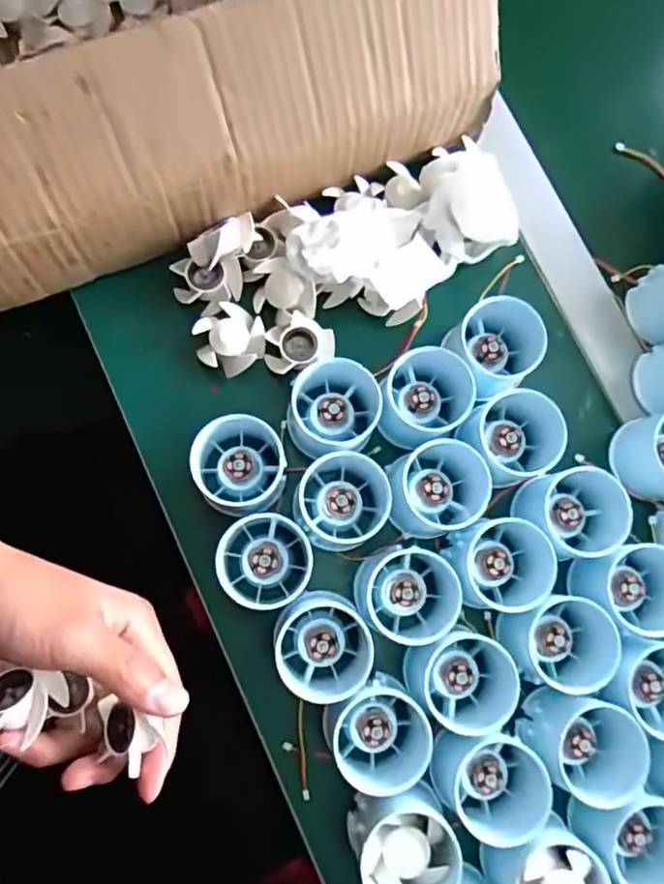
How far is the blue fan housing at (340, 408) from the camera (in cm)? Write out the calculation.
Edge pixels: (334, 357), (334, 451)
Physical span ≈ 5.7 cm
Apparent span = 451 − 357 = 94 px
Focal length ≈ 640 px
Depth = focal length × physical span ÷ apparent span = 640 × 5.7 ÷ 94 = 38.8 cm
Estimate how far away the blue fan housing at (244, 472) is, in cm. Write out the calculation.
Edge pixels: (238, 413), (238, 517)
Physical span ≈ 6.2 cm
Apparent span = 517 − 413 = 104 px
Depth = focal length × physical span ÷ apparent span = 640 × 6.2 ÷ 104 = 38.2 cm
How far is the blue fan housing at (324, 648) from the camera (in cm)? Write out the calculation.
Edge pixels: (323, 591), (323, 706)
Physical span ≈ 6.5 cm
Apparent span = 706 − 591 = 115 px
Depth = focal length × physical span ÷ apparent span = 640 × 6.5 ÷ 115 = 36.2 cm
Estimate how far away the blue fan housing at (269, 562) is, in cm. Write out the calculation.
Edge pixels: (214, 561), (313, 561)
Physical span ≈ 5.7 cm
Apparent span = 313 − 214 = 99 px
Depth = focal length × physical span ÷ apparent span = 640 × 5.7 ÷ 99 = 36.8 cm
